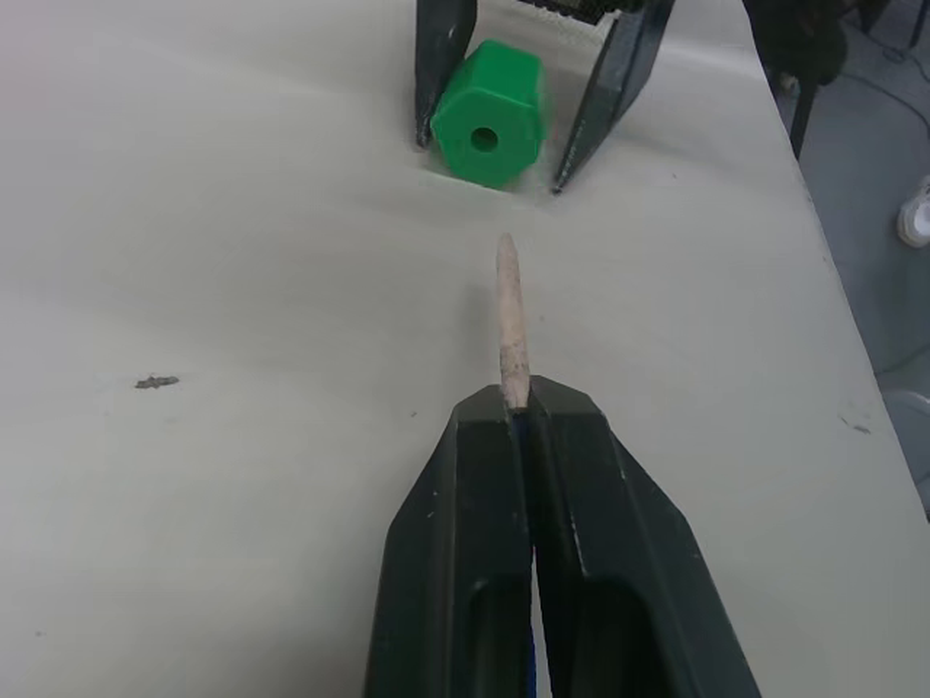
Query: To grasp the green block, what opening width is needed, in millimetres?
Result: Somewhere near 28mm.
Query: From the camera, how far is the green block, in millimetres?
Result: It's roughly 152mm from the lens.
